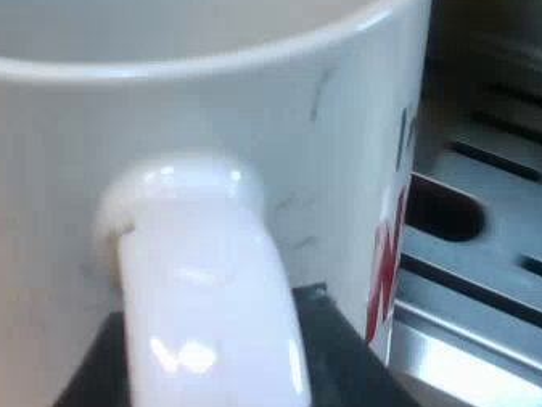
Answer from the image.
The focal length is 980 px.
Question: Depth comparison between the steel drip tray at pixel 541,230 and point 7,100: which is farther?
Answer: the steel drip tray at pixel 541,230

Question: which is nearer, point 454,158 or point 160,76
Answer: point 160,76

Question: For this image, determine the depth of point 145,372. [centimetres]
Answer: about 8.8 cm

